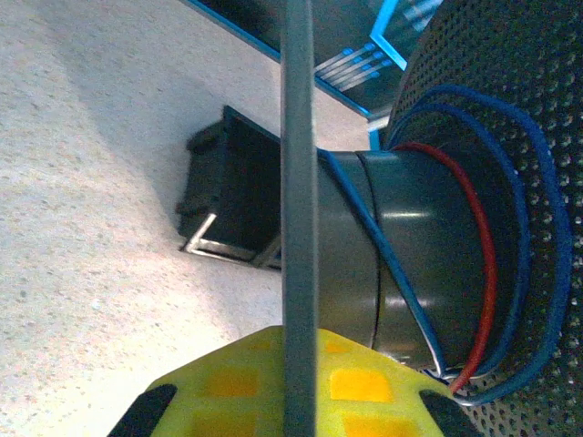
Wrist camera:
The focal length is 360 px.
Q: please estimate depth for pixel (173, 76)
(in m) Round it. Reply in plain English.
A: The z-distance from the camera to pixel (173, 76) is 0.48 m.
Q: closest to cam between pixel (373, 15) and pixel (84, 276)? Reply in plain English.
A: Of pixel (373, 15) and pixel (84, 276), the camera is closer to pixel (84, 276).
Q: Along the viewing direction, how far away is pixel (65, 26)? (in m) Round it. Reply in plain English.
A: Pixel (65, 26) lies at roughly 0.38 m from the camera.
